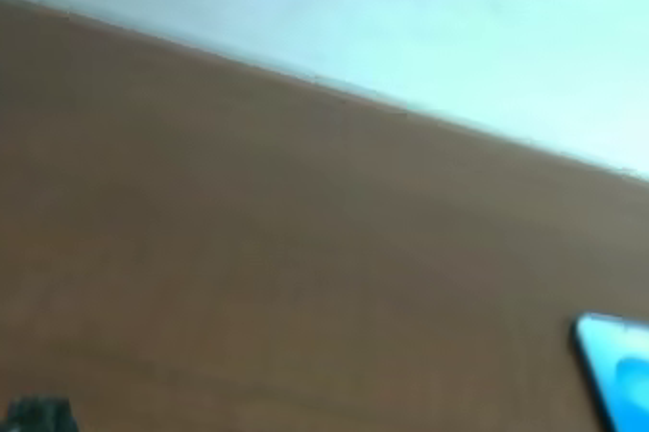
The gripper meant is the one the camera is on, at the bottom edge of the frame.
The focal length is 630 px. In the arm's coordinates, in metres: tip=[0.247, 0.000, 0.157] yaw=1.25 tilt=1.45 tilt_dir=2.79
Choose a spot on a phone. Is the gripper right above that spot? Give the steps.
Phone: pixel (630, 350)
Spot straight below the gripper: below the picture
Error right in the picture ≈ 0.210 m
Error up in the picture ≈ 0.219 m
Picture right, in the arm's axes = (cos(yaw), sin(yaw)) = (cos(1.25), sin(1.25)) = (0.315, 0.949)
Picture up, in the arm's axes = (-sin(yaw), cos(yaw)) = (-0.949, 0.315)
Move = error right × picture right + error up × picture up = 0.210 × (0.315, 0.949) + 0.219 × (-0.949, 0.315) = (-0.142, 0.268) m
Target = tip + move = (0.247, 0.000) + (-0.142, 0.268) = (0.105, 0.268) m
Length of the move = √((-0.142)² + 0.268²) = 0.303 m
Lined up (within 0.02 m)? 0.303 ≥ 0.02, so no
